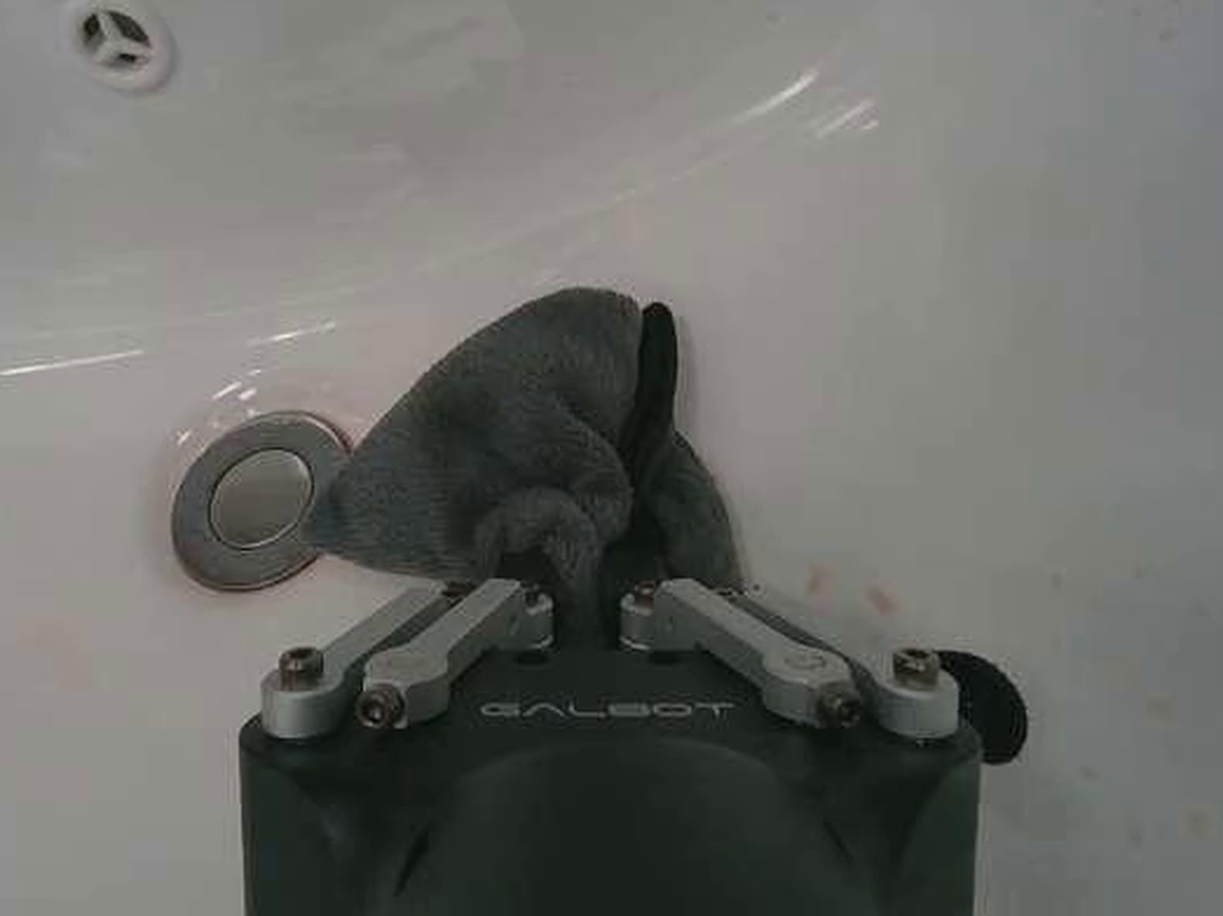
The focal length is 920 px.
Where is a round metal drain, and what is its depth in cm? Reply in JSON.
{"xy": [247, 493], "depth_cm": 27.9}
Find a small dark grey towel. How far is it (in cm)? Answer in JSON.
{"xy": [533, 446], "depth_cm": 20.8}
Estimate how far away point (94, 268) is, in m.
0.287
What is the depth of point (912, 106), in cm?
24.2
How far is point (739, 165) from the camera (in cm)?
26.2
